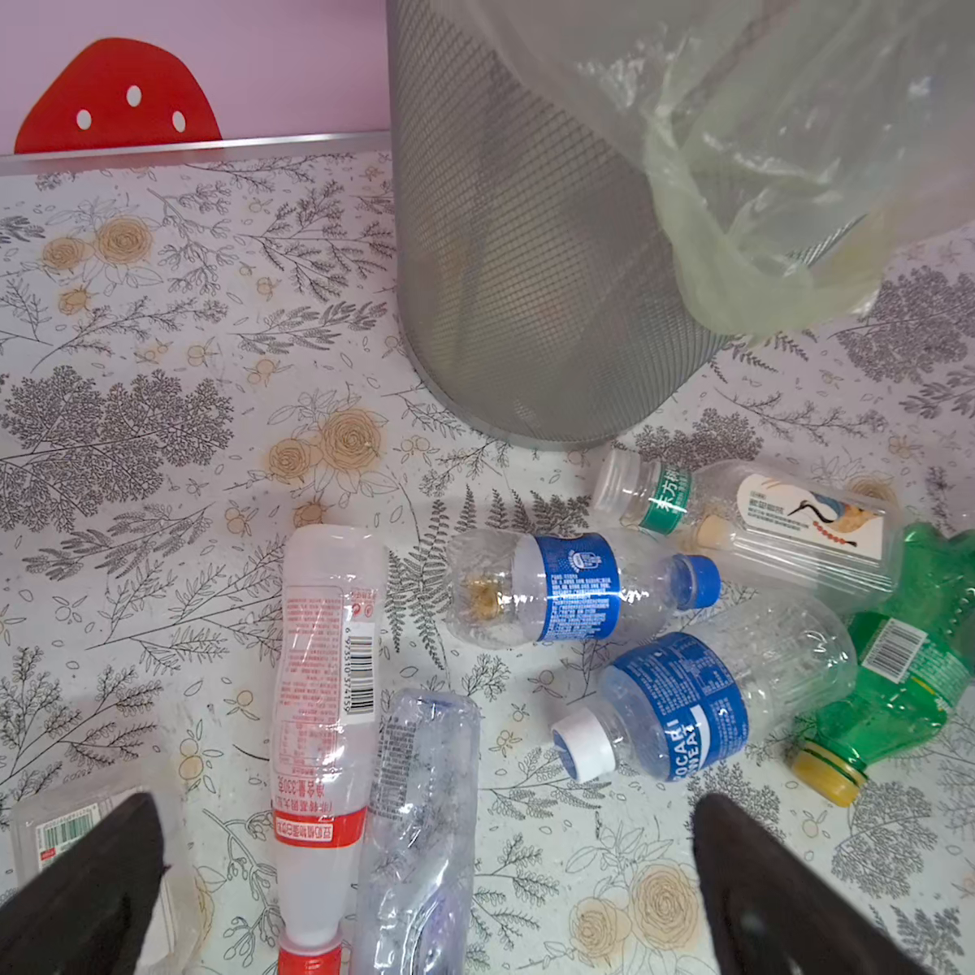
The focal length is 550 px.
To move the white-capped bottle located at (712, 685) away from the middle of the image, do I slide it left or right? right
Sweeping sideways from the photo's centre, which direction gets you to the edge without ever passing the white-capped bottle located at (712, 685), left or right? left
